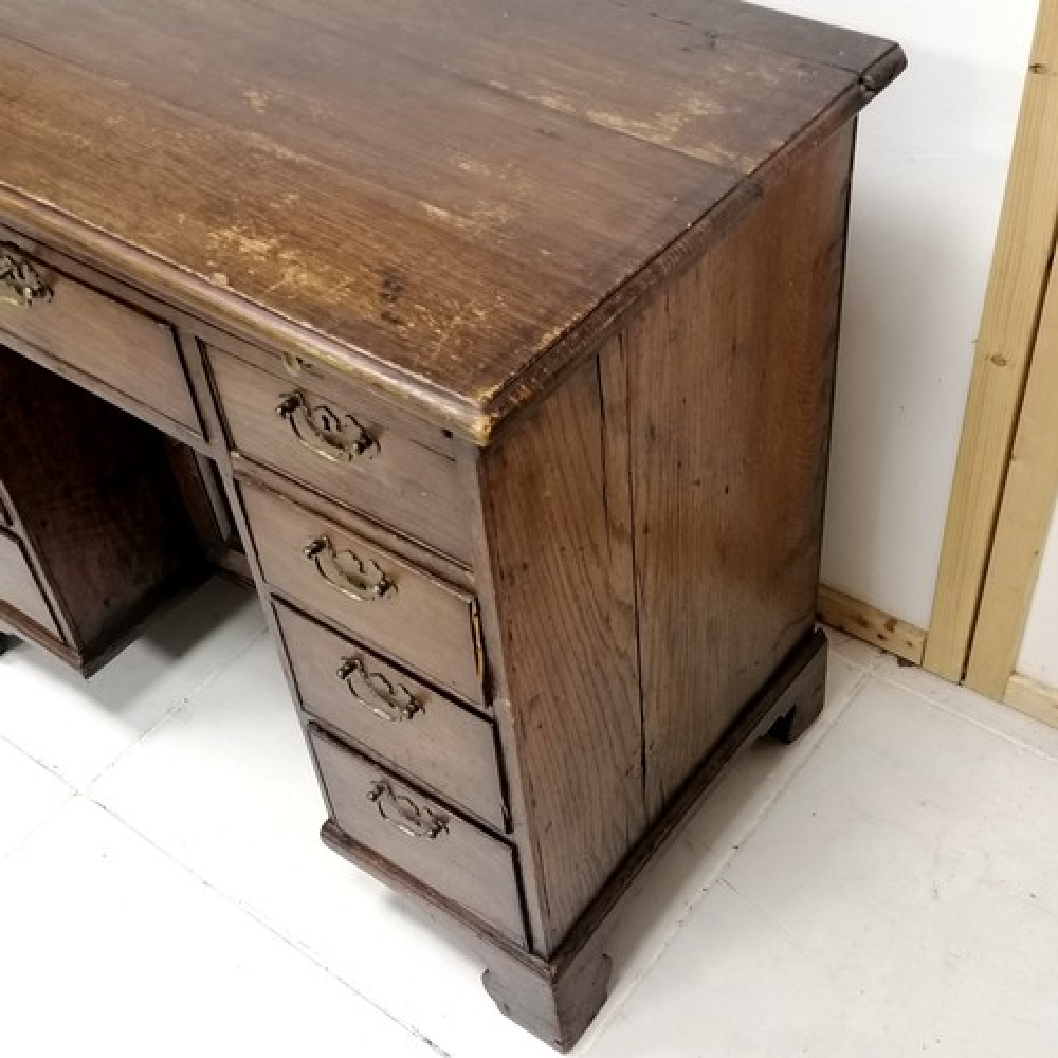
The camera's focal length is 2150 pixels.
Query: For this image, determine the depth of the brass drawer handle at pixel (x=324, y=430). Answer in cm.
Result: 158.7 centimeters
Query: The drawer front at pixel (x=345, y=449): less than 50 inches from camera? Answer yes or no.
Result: No
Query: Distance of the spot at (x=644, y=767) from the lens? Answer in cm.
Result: 193.9 centimeters
